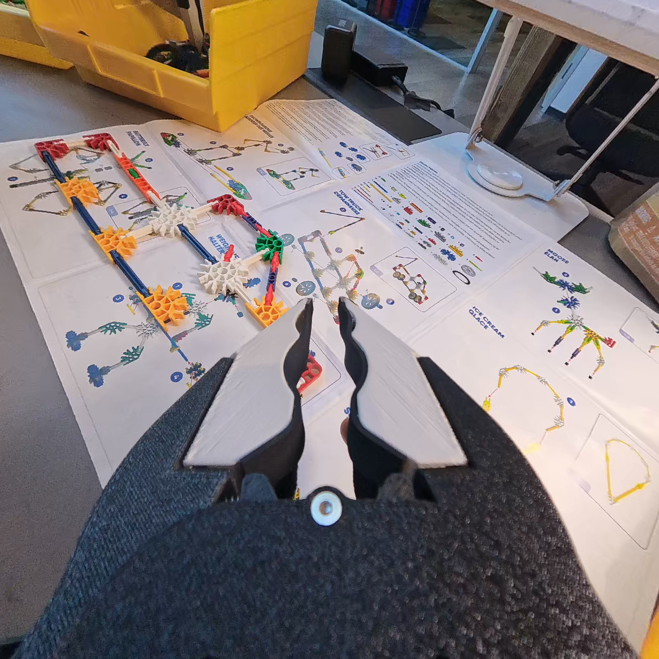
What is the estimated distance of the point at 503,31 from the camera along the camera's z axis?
364.2 cm

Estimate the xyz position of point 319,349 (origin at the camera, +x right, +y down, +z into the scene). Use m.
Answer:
(-0.007, 0.015, 0.200)

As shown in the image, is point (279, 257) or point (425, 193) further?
point (425, 193)

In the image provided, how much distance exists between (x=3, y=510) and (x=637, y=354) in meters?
0.438

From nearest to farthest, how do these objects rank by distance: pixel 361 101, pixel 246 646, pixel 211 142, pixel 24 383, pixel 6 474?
pixel 246 646 → pixel 6 474 → pixel 24 383 → pixel 211 142 → pixel 361 101

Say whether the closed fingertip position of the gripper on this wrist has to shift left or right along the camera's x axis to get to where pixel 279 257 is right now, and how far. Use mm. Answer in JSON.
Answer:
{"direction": "left", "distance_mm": 42}

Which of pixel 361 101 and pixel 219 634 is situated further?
pixel 361 101

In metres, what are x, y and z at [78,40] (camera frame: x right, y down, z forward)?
(-0.258, -0.298, 0.285)

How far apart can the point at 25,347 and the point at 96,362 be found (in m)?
0.043

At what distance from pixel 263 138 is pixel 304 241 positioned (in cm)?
18.1

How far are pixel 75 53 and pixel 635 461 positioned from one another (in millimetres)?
625

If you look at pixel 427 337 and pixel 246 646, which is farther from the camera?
pixel 427 337

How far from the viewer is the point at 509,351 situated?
22.5cm

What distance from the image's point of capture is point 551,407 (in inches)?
7.95

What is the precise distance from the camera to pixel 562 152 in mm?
1506

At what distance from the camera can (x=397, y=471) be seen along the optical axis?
0.066 metres

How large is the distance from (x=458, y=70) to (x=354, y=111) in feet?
12.756

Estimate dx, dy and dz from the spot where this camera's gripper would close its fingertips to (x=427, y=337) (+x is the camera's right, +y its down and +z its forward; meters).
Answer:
(0.078, 0.021, 0.067)

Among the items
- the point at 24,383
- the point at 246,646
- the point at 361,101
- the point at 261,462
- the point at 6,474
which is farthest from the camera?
the point at 361,101

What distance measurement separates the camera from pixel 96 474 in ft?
0.467

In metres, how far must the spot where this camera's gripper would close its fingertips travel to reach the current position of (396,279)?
0.118

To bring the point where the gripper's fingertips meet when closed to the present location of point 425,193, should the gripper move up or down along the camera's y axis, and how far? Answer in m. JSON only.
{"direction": "up", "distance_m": 0.147}

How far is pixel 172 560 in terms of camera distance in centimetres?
4.5

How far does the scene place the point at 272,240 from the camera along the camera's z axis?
239 millimetres

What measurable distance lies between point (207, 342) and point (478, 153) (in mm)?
450

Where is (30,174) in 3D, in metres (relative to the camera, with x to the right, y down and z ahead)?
(-0.265, -0.137, 0.245)

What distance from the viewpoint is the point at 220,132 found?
1.085ft
